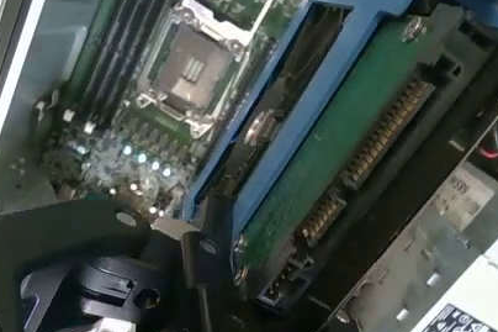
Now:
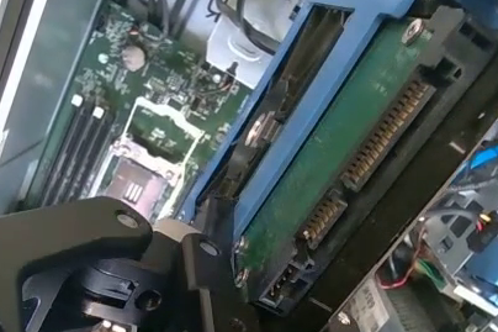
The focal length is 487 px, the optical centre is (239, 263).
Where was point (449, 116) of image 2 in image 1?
moved
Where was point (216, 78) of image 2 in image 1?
out of view
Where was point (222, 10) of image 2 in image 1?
out of view
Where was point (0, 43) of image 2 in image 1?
out of view
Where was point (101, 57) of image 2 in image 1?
out of view
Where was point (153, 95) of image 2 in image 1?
out of view
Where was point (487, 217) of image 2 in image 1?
out of view
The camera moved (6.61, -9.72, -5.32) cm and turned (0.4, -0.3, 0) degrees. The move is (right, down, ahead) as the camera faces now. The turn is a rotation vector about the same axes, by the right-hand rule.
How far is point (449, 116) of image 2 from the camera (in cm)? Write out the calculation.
Same point in image 1: it moved, so can't triangulate
Depth ≈ 9.2 cm
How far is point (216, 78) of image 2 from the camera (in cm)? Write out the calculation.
Same point in image 1: out of view, so can't triangulate
Depth ≈ 42.8 cm
